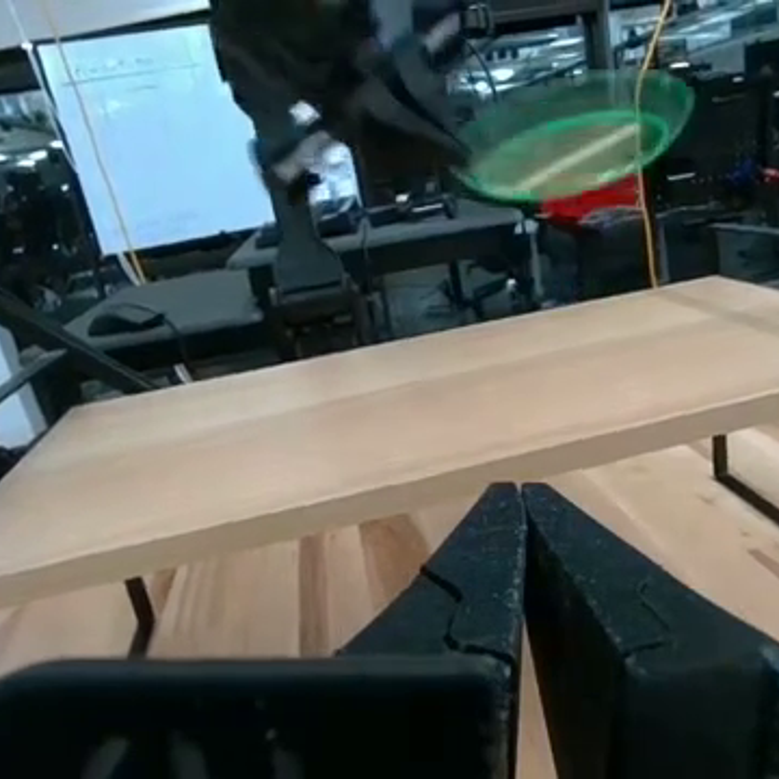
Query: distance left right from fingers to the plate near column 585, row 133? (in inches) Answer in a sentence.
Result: The left/right gap between the gripper fingers and the plate near column 585, row 133 measures 2.5 in to the right.
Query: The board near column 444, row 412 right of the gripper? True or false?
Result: False.
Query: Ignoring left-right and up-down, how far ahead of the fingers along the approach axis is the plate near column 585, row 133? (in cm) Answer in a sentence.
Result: Projected onto the approach axis, the distance from the fingertips to the plate near column 585, row 133 comes to 33.7 cm.
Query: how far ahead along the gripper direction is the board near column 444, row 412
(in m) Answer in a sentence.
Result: Counting only the direction the gripper points, the board near column 444, row 412 is ahead of the jaw tips by 0.178 m.
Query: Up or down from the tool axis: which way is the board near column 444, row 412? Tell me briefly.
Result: You'd move down.
